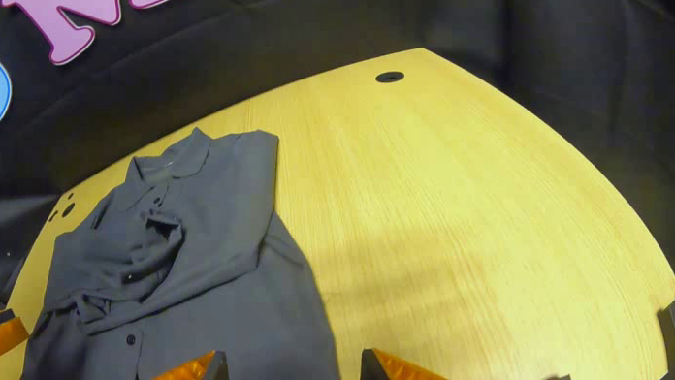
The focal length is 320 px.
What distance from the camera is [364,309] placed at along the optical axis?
24.0 centimetres

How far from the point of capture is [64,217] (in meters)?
0.589

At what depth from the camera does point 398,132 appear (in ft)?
1.377

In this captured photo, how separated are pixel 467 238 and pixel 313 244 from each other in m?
0.152

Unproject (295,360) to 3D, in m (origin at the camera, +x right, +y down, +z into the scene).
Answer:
(-0.029, 0.152, 0.212)

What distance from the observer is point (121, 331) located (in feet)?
0.870

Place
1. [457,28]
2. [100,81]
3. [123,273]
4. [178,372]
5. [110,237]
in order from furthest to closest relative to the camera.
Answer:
[457,28] > [100,81] > [110,237] > [123,273] > [178,372]

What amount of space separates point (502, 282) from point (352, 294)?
0.430 feet

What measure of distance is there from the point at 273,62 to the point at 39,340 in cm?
75.1

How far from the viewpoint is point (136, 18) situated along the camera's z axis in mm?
396

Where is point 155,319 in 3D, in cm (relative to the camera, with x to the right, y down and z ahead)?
(-19.8, 16.0, 27.3)

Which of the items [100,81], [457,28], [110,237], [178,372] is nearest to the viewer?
[178,372]

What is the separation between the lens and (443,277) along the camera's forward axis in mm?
243

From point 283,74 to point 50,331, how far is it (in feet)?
2.360

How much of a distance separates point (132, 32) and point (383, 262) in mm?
599

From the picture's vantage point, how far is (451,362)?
185mm

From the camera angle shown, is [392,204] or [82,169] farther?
[82,169]

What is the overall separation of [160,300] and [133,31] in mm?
533

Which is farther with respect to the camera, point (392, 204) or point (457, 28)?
point (457, 28)

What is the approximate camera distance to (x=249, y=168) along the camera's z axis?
39.7 centimetres

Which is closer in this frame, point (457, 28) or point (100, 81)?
point (100, 81)

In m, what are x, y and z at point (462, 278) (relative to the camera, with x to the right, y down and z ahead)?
(0.107, 0.079, 0.236)

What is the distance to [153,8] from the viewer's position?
0.394 m
